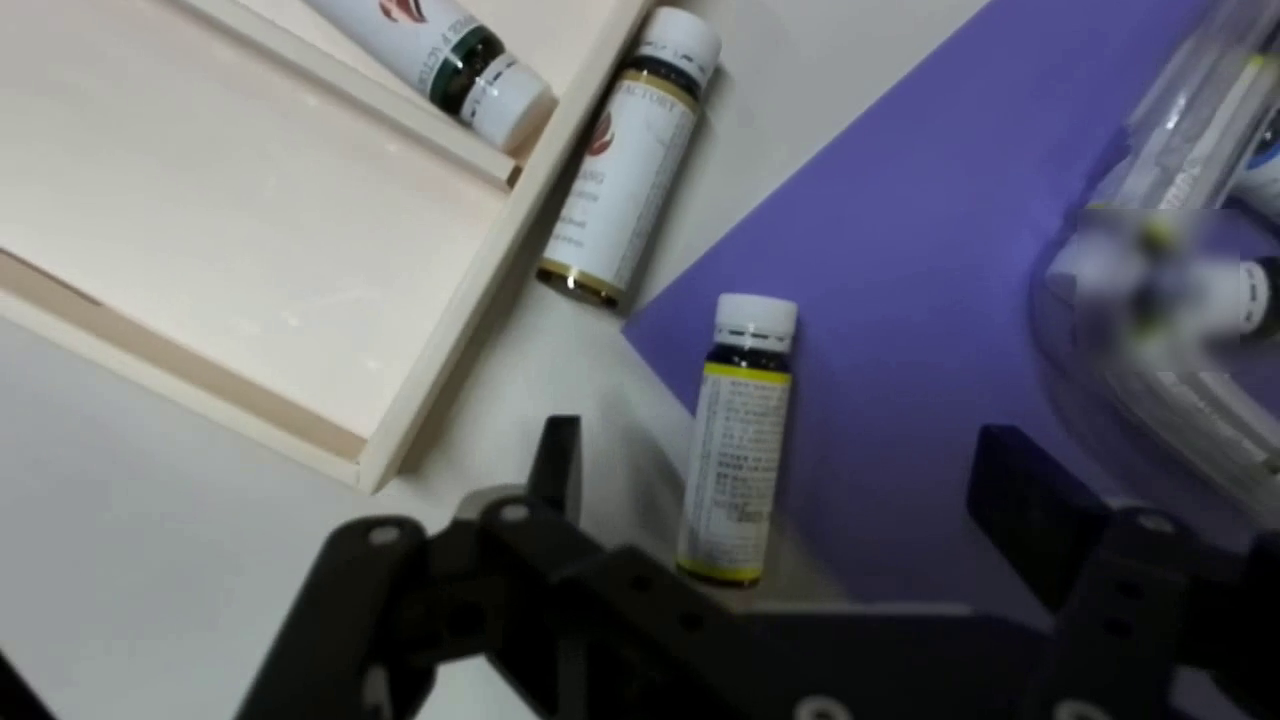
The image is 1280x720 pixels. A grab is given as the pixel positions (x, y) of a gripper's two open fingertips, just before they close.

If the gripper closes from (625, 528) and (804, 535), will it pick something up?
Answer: Yes

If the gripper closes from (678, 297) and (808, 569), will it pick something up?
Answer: No

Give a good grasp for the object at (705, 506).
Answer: [[651, 424], [809, 444]]

